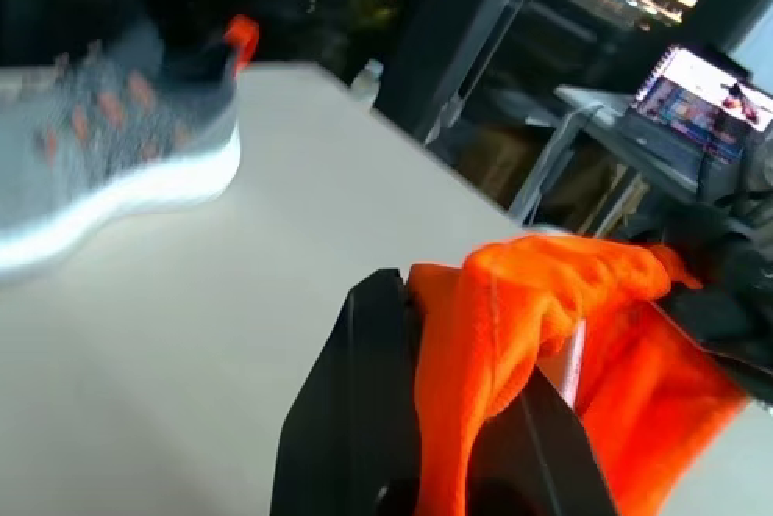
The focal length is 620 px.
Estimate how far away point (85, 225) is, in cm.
35.5
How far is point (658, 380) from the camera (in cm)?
11.7
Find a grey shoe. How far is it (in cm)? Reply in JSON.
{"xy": [63, 144], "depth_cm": 33.4}
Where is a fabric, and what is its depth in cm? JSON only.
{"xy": [653, 402], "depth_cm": 11.7}
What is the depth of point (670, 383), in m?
0.117
